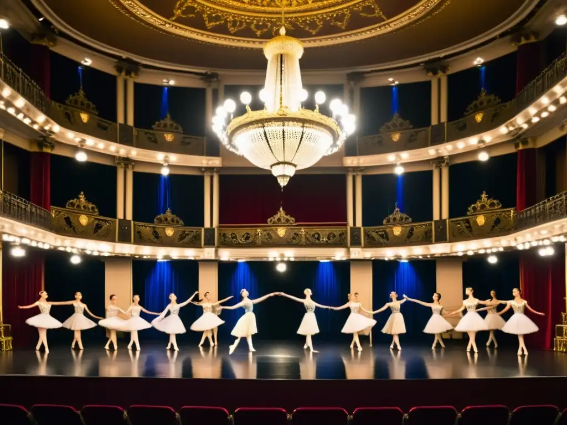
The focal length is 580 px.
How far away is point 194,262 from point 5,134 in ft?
25.1

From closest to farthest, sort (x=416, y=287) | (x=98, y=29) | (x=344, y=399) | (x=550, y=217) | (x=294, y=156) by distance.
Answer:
(x=344, y=399) < (x=294, y=156) < (x=550, y=217) < (x=98, y=29) < (x=416, y=287)

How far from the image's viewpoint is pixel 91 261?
19.2 meters

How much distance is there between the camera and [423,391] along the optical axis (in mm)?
8867

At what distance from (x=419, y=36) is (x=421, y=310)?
8.87m

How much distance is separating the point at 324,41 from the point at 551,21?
6.20m

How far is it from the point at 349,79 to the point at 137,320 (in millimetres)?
10686

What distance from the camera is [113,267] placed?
60.1 feet

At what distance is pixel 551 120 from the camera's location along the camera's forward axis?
14727mm

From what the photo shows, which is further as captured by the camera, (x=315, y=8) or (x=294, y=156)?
(x=315, y=8)

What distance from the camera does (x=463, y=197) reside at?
1852 centimetres

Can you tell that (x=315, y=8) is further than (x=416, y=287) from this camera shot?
No

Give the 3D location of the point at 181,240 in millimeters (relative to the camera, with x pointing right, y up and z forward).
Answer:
(-3319, -913, 18812)

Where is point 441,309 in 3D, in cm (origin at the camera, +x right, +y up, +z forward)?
(422, -259, 1545)

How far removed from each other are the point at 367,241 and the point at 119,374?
35.1 feet

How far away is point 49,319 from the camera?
14.1 meters

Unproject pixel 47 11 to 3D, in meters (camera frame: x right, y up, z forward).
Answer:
(-6.24, 5.31, 15.23)

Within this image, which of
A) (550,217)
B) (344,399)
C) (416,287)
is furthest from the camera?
(416,287)

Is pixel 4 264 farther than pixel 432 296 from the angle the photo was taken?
No

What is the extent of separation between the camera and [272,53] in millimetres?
10859

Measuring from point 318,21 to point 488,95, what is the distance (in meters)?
5.88

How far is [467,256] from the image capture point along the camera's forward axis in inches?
723

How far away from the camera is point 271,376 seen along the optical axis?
991 centimetres
